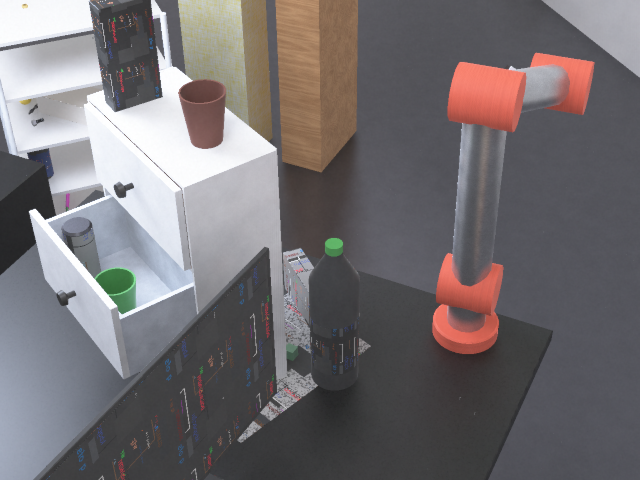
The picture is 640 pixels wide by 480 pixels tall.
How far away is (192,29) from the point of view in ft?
12.63

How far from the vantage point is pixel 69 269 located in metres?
1.70

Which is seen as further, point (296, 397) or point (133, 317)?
point (296, 397)

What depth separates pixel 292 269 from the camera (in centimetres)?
201.9

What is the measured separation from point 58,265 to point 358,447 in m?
0.60

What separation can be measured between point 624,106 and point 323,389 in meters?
2.93

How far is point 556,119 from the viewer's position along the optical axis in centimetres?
431.6

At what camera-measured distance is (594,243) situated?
12.067 ft

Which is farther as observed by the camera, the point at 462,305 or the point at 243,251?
the point at 462,305

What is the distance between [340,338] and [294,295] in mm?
271

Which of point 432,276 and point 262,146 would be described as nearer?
point 262,146

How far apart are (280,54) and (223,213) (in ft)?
7.45

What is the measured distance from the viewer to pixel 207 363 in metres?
1.51

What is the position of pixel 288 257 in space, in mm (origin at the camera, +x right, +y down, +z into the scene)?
(-62, 35, 2037)

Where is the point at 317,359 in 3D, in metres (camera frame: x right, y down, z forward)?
(-0.004, 0.215, 1.854)

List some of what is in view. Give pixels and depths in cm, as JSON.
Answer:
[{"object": "can", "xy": [82, 243], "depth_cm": 177.3}, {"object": "cup", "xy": [204, 111], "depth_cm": 155.6}]

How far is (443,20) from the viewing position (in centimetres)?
501.9

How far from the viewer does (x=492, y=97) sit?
5.240 feet
